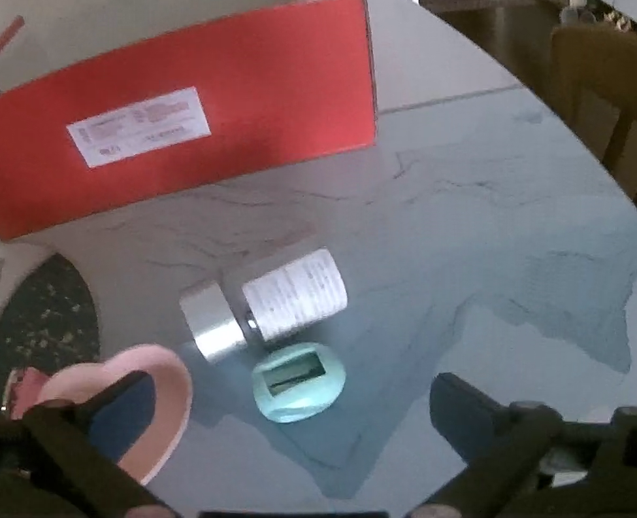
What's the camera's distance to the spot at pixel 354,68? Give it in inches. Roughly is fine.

~10 in

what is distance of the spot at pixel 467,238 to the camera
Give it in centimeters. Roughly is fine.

~24 cm

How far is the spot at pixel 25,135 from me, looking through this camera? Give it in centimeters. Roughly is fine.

~23 cm

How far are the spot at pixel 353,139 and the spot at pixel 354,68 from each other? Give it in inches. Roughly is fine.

~2 in

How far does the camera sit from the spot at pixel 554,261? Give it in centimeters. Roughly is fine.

~22 cm

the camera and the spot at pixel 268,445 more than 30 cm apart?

no

